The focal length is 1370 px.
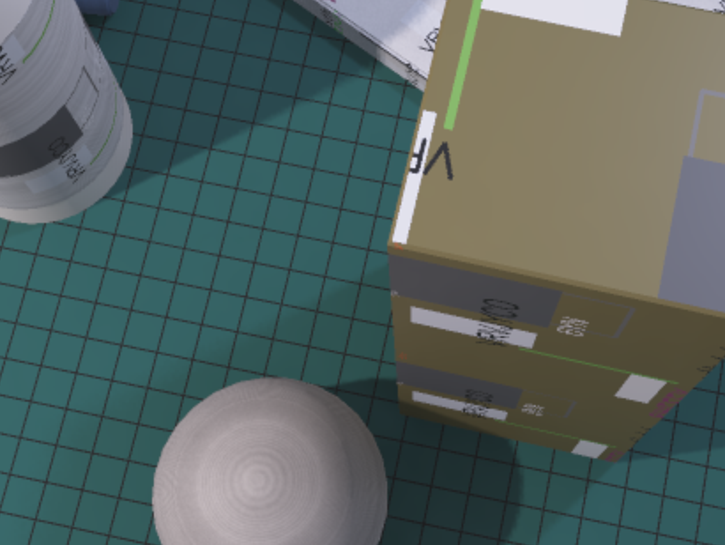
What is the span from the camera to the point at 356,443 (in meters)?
0.376

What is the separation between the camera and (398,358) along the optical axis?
1.139 feet

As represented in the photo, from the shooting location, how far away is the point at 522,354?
0.311m

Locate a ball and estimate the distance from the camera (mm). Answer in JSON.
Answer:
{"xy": [269, 496], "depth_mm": 359}

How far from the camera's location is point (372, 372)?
43.4cm

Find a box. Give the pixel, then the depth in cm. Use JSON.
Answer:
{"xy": [584, 207], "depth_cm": 25.2}

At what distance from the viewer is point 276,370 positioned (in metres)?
0.435

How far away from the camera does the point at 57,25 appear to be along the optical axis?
36.5 centimetres

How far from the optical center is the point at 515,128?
0.256 metres

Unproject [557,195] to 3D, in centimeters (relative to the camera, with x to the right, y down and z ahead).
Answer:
(3.6, -1.4, 25.2)

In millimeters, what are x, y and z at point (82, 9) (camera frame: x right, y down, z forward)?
(-94, -88, 462)

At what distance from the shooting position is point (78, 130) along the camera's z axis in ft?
1.335
